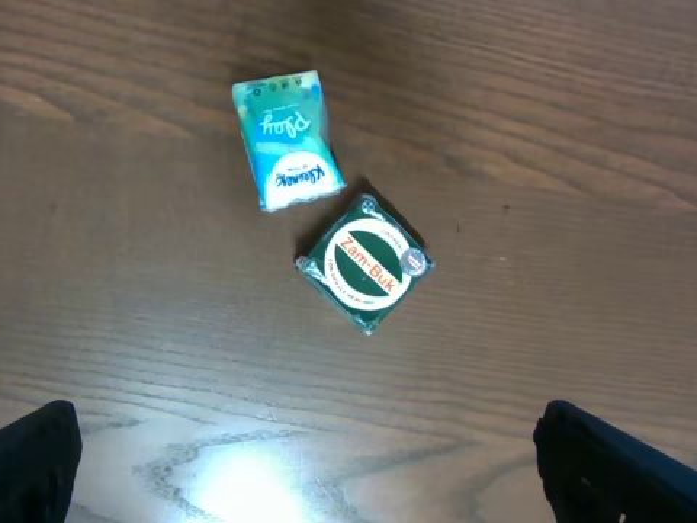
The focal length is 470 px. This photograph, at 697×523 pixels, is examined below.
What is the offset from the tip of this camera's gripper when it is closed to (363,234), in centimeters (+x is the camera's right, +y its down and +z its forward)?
(1.8, -5.0, 19.8)

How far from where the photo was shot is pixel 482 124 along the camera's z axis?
1.096ft

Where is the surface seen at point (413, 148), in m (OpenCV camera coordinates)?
(0.042, -0.076, 0.323)

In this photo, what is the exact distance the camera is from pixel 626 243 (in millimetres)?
358

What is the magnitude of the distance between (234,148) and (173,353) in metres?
0.137

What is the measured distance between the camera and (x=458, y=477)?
0.332 meters

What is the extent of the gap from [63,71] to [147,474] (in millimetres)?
258

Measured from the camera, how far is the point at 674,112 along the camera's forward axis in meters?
0.366

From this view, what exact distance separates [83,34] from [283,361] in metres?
0.242

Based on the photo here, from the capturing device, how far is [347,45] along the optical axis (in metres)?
0.314

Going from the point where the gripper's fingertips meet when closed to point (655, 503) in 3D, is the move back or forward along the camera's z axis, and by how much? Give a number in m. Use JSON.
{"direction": "back", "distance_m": 0.030}

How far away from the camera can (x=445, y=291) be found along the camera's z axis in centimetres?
32.9

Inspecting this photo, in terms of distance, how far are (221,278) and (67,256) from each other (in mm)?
96

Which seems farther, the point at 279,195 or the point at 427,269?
the point at 427,269

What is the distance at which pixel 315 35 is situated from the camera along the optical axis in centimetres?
30.9

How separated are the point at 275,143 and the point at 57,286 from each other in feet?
0.529

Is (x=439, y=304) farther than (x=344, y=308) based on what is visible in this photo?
Yes

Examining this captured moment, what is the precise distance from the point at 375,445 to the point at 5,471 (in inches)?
10.72

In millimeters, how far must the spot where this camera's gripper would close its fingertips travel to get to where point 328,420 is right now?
229

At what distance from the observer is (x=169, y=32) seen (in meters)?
0.289

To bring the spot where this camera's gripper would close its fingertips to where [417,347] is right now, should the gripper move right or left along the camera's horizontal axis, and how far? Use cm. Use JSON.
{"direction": "right", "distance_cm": 5.5}

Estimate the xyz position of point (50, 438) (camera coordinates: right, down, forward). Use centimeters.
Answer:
(-5.7, 3.4, 8.4)

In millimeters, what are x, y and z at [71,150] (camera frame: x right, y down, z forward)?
(-172, -69, 277)

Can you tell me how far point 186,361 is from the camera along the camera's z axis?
292 mm
